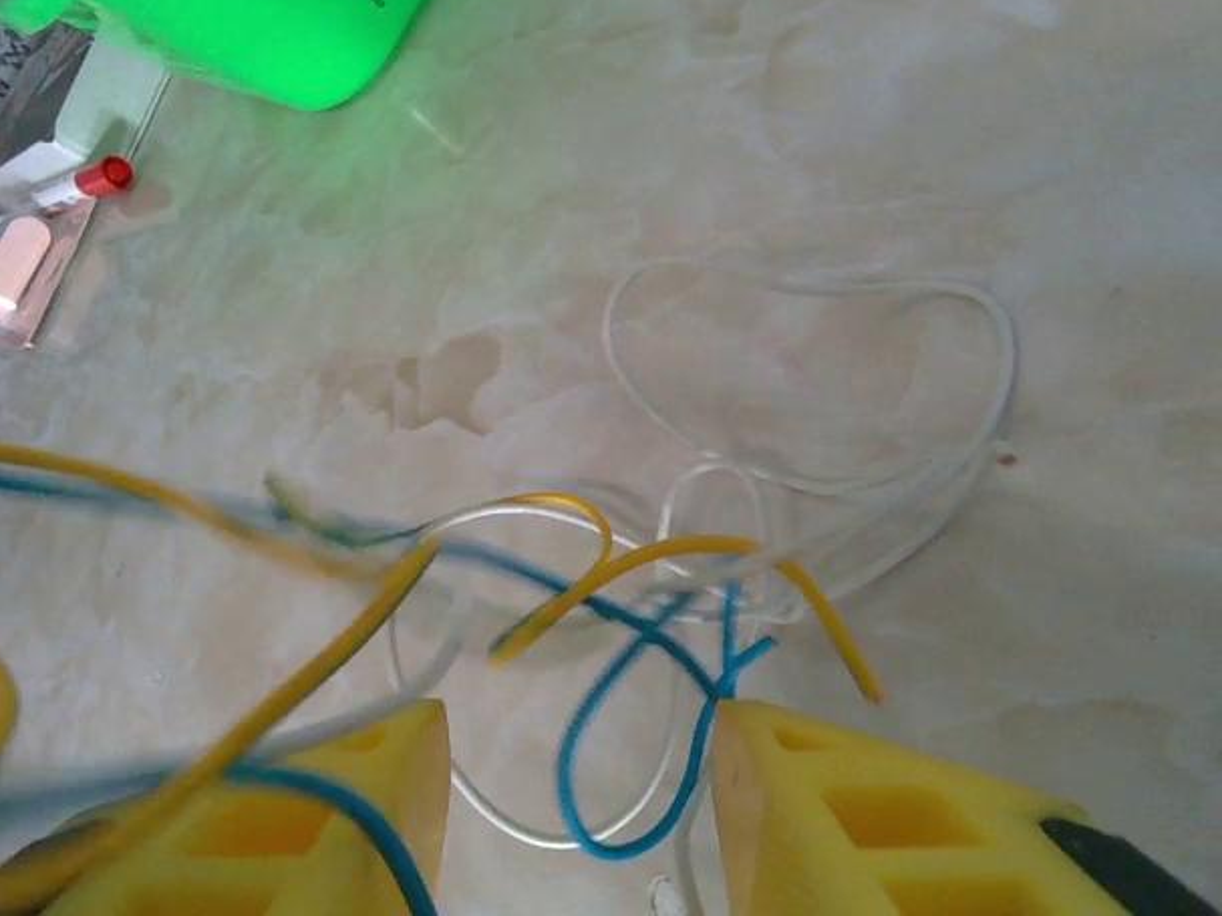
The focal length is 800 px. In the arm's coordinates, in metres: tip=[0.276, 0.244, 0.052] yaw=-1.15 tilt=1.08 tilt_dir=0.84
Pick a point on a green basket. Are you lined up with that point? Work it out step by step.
Green basket: pixel (274, 11)
Spot straight below the gripper: (741, 766)
Gap right in the image ≈ -0.110 m
Gap up in the image ≈ 0.224 m
Image right, in the arm's axes = (cos(yaw), sin(yaw)) = (cos(-1.15), sin(-1.15)) = (0.408, -0.913)
Image up, in the arm's axes = (-sin(yaw), cos(yaw)) = (0.913, 0.408)
Move = gap right · image right + gap up · image up = -0.110 · (0.408, -0.913) + 0.224 · (0.913, 0.408) = (0.160, 0.192) m
New position = tip + move = (0.276, 0.244) + (0.160, 0.192) = (0.436, 0.436) m
Distance to move = √(0.160² + 0.192²) = 0.250 m
Lined up (within 0.02 m)? 0.250 ≥ 0.02, so no
